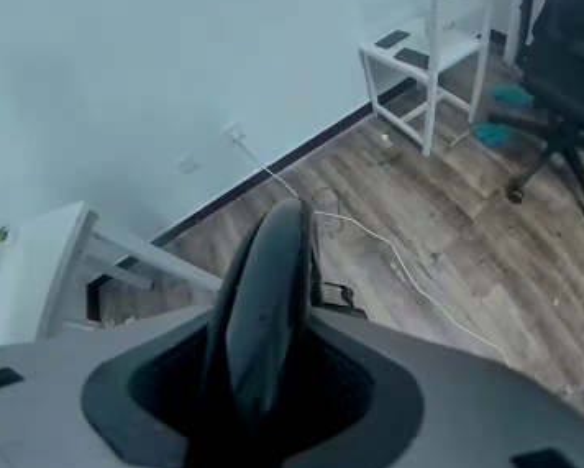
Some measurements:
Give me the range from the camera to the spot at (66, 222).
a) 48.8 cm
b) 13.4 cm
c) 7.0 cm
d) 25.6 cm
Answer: a
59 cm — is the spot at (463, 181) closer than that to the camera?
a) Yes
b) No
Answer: b
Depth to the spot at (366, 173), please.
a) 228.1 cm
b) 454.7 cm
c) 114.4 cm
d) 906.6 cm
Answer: c
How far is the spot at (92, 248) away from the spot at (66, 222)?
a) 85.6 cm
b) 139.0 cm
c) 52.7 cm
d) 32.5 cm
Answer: a
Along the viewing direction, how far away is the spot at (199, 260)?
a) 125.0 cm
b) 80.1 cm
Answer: a
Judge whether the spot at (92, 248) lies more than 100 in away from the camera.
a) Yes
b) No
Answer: b
